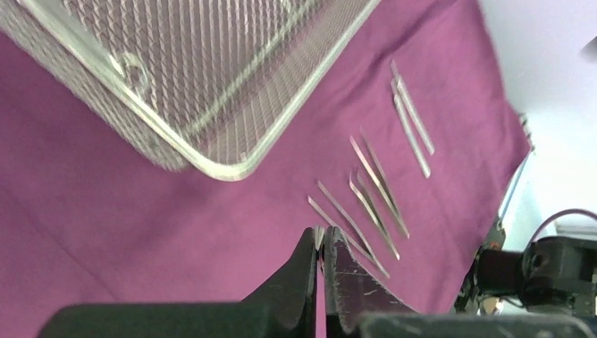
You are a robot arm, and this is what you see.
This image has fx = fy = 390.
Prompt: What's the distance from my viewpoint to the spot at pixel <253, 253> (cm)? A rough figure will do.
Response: It's 29 centimeters away.

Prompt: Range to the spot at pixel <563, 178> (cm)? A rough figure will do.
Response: Looks like 70 centimeters.

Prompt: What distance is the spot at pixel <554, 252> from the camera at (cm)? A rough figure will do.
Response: The depth is 41 centimeters.

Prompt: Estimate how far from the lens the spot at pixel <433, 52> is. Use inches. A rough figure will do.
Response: Roughly 18 inches from the viewpoint.

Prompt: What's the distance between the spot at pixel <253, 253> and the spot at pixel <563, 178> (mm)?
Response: Roughly 680 millimeters.

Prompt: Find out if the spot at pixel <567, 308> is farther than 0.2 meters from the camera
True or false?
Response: True

